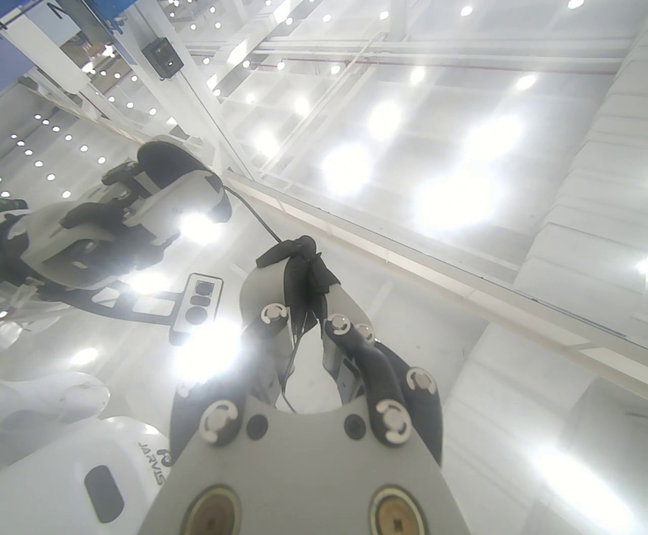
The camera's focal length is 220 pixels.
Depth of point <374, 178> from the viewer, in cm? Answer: 395.8 centimetres
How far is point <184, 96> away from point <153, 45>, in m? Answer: 0.857 metres
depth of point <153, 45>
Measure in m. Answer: 4.294 metres
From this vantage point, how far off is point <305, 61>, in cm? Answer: 523.8 centimetres
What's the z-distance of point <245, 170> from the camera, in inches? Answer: 225.4 inches
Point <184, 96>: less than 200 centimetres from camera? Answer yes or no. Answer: no
